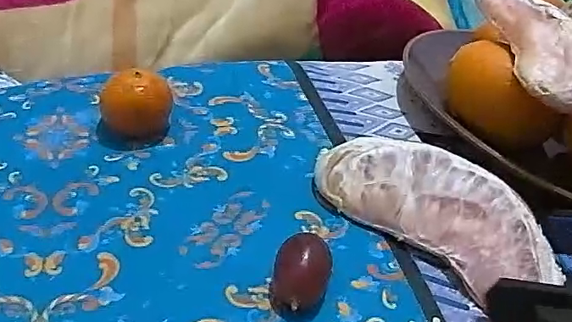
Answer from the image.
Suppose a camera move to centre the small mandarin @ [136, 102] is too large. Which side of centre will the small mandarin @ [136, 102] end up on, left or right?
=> right
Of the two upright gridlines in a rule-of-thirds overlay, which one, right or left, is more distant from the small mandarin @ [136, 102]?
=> right
